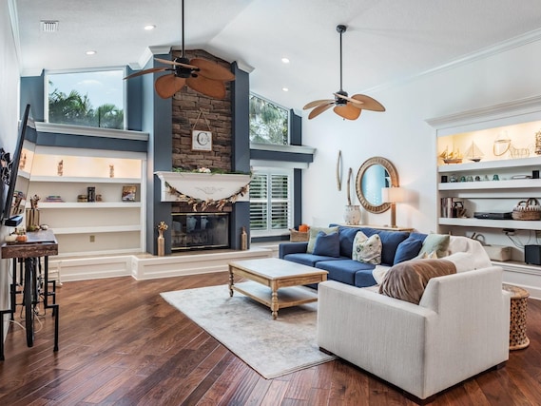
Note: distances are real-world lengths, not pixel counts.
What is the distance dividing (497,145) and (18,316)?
20.8 feet

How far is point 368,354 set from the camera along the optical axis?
2.73m

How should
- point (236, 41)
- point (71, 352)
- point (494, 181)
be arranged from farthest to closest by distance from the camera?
point (236, 41) > point (494, 181) > point (71, 352)

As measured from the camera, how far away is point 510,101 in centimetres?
503

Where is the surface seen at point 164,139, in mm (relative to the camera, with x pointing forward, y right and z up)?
(6779, -1785, 1079)

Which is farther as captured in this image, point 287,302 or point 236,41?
point 236,41

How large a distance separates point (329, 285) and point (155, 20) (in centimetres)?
437

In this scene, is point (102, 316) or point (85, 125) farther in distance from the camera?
point (85, 125)

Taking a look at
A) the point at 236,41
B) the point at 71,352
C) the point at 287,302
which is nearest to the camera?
the point at 71,352

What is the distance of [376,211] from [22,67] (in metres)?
6.26

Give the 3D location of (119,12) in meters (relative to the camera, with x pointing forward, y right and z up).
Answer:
(4.90, -1.84, 2.32)

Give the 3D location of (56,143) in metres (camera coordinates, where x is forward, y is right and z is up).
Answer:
(6.41, -3.40, 0.95)

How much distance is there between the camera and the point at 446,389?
2555 millimetres

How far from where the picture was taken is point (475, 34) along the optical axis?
16.8 ft

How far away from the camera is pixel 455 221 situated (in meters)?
5.79

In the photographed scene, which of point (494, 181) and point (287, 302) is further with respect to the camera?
point (494, 181)

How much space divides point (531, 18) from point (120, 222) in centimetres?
689

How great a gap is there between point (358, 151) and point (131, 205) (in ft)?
14.2

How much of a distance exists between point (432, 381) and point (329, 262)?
9.11 ft

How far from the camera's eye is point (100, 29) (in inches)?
208

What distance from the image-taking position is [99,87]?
7.14m

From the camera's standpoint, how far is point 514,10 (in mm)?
4513

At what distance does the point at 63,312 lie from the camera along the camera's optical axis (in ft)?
14.7
